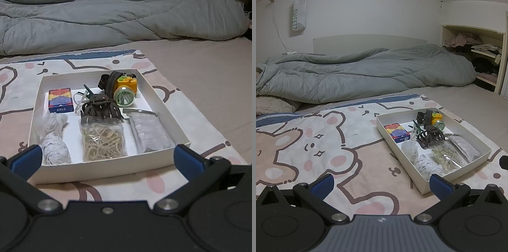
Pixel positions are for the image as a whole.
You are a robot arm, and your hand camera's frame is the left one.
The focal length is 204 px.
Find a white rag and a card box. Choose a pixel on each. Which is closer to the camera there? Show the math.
White rag: at (55, 147), depth ≈ 32.0 cm
Card box: at (61, 101), depth ≈ 48.5 cm
Depths: 32.0 < 48.5
Closer to the camera: white rag
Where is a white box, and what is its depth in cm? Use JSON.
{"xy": [105, 172], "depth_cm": 30.8}
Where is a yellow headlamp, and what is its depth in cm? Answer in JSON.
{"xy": [124, 92], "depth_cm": 47.8}
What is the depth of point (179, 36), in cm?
100.6
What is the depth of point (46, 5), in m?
1.02
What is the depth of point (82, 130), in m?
0.38
